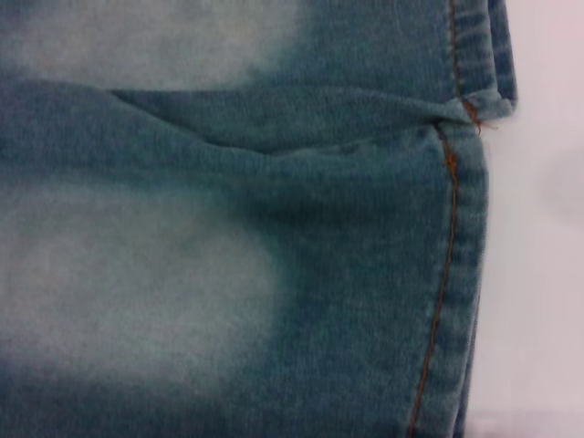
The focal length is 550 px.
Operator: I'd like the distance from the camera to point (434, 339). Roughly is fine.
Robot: 214 mm
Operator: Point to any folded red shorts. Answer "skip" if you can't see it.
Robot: skip
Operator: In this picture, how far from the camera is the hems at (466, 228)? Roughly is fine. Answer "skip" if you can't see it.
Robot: 221 mm
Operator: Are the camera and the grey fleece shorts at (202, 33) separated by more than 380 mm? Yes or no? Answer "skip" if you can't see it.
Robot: skip
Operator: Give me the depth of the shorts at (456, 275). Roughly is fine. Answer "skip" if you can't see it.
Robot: 218 mm
